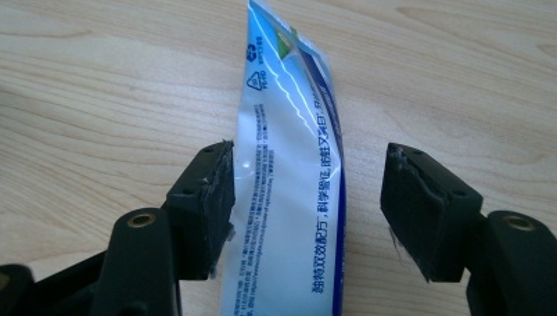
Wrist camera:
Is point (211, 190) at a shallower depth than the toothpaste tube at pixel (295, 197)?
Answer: yep
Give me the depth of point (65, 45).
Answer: The camera is 156 millimetres from point (65, 45).
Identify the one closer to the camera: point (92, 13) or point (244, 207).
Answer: Pretty sure it's point (244, 207).
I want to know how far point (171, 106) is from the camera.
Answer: Its depth is about 146 millimetres.
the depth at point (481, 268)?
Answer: It's about 64 millimetres away.
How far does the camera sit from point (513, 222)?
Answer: Estimated at 65 millimetres.
